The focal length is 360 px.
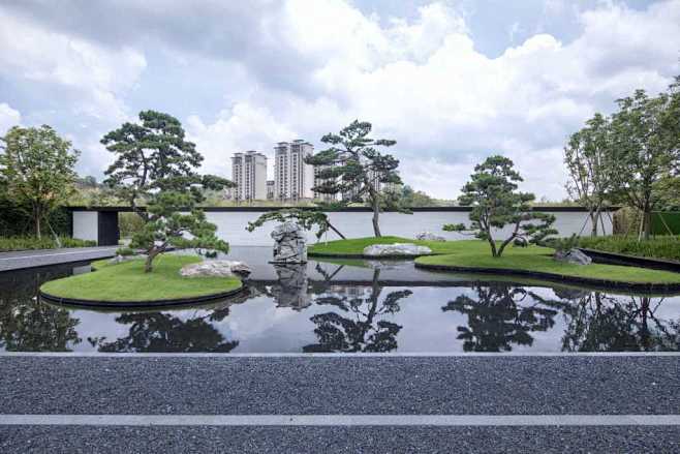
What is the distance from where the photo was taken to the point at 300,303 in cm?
686

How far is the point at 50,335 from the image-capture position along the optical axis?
4.86 metres

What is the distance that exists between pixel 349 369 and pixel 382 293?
4.51 meters

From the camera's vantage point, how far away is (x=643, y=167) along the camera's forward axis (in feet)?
45.4

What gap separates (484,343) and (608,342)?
1.57 m

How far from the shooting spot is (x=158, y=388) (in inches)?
122

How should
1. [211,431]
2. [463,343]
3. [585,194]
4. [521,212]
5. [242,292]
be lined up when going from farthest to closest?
[585,194] > [521,212] > [242,292] > [463,343] > [211,431]

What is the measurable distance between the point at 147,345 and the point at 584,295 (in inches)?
320

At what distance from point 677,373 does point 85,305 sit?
8443 millimetres

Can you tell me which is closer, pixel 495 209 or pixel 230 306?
pixel 230 306

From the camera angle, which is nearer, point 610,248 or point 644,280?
point 644,280

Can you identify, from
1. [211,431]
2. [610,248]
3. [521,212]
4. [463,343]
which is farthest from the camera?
[610,248]

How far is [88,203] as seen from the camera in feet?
66.3

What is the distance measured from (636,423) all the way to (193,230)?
8.20 meters

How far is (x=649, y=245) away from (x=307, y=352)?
1424 centimetres

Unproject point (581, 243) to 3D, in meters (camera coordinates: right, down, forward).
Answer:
(10.90, 0.75, 16.44)

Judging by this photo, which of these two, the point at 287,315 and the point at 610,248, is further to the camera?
the point at 610,248

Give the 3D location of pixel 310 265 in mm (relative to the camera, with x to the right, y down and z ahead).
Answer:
(-1070, 1389, 13219)

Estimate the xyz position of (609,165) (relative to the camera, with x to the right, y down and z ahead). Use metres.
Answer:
(11.13, -2.52, 15.05)

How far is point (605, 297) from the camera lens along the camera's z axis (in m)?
7.36

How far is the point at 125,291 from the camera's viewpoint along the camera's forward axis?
7039mm

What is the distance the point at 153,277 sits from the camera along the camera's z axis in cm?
813

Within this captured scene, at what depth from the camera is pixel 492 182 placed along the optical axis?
442 inches
